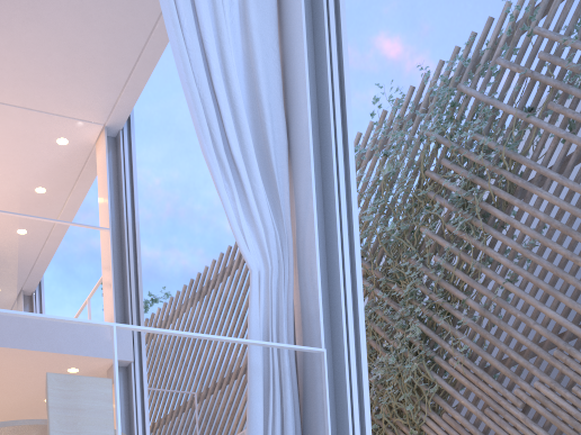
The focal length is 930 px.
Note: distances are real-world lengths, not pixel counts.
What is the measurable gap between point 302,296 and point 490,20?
286 centimetres

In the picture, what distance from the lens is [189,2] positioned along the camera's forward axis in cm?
337

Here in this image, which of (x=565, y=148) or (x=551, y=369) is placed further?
(x=565, y=148)

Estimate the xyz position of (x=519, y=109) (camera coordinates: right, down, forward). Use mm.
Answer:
(1074, -438, 5236)

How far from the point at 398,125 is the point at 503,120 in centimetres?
66

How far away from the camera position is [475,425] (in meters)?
4.85

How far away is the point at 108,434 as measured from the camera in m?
2.63

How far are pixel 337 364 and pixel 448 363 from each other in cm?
222

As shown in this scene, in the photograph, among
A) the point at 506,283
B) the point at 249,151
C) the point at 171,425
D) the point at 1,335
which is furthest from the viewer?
the point at 171,425

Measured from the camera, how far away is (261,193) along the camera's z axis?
3191mm

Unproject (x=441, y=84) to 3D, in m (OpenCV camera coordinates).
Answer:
(0.77, -0.61, 5.77)

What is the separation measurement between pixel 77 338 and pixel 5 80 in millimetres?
1155

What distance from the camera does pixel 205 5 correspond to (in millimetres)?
3368

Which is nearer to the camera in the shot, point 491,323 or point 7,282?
point 491,323

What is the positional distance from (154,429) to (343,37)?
4930 mm

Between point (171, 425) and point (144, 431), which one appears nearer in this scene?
point (144, 431)

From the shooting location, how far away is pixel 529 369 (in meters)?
4.60

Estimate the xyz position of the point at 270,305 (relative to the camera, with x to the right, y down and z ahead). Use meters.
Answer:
(-0.05, 0.24, 3.04)

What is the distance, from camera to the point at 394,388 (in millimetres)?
5363

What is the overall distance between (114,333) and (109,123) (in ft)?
8.95

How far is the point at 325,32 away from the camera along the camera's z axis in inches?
135

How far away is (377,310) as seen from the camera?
18.5 feet

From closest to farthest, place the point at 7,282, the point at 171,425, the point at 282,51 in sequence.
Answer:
the point at 282,51, the point at 7,282, the point at 171,425
